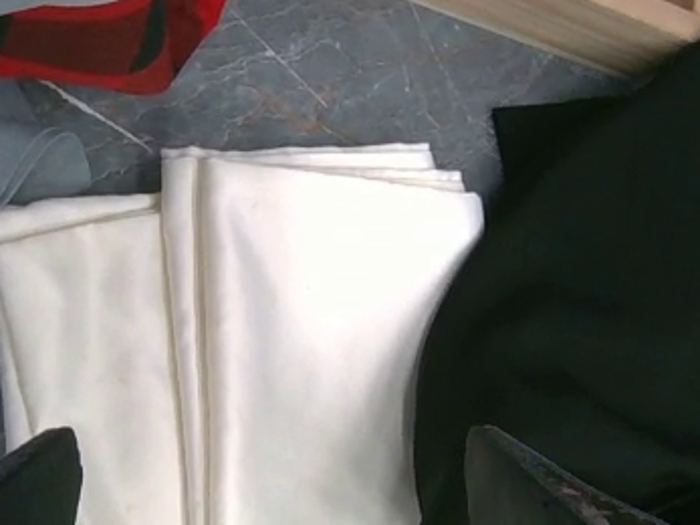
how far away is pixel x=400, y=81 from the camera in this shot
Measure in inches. About 16.0 inches.
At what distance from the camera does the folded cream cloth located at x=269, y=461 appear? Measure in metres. About 0.329 metres.
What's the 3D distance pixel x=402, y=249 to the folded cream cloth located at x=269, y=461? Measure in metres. About 0.115 metres.
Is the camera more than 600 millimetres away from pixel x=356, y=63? No.
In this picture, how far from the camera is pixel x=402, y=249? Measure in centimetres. About 37.1 centimetres.
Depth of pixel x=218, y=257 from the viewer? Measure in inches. About 12.8 inches.
